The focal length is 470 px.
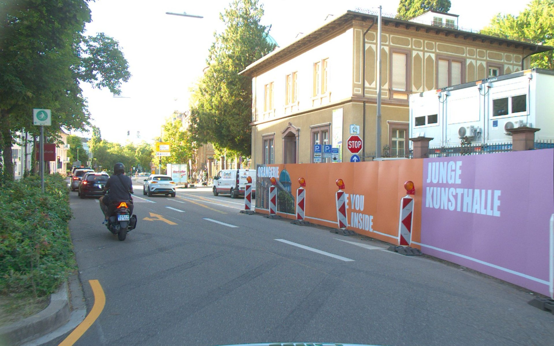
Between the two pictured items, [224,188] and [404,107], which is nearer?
[404,107]

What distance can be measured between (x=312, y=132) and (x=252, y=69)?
11415 mm

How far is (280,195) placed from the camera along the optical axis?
59.3 feet

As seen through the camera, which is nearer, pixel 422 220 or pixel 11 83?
pixel 422 220

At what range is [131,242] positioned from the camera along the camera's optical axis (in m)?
9.95

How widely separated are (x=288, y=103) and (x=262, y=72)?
5.92 metres

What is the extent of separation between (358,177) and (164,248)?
20.5ft

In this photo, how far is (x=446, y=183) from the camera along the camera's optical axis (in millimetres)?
9282

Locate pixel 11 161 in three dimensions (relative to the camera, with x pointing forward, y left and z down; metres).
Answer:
(21.96, 12.71, -0.41)

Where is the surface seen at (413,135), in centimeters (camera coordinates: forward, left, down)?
(2471, -699, -175)

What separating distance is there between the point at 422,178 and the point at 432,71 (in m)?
21.3

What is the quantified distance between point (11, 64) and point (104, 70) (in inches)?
199

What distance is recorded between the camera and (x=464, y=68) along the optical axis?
3065 cm

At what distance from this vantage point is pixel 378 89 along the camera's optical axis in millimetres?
24491

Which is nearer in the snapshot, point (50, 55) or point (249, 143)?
point (50, 55)

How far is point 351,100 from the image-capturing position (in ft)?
88.6

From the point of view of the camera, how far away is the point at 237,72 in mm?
43393

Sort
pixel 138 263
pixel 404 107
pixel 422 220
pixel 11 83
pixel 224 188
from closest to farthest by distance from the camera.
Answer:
pixel 138 263
pixel 422 220
pixel 11 83
pixel 404 107
pixel 224 188

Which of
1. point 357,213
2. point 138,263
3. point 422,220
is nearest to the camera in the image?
point 138,263

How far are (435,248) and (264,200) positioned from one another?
33.2 ft

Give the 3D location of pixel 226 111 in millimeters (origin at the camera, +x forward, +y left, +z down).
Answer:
(42244, 4952, -5080)

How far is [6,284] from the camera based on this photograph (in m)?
5.21

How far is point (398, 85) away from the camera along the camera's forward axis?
2864 cm
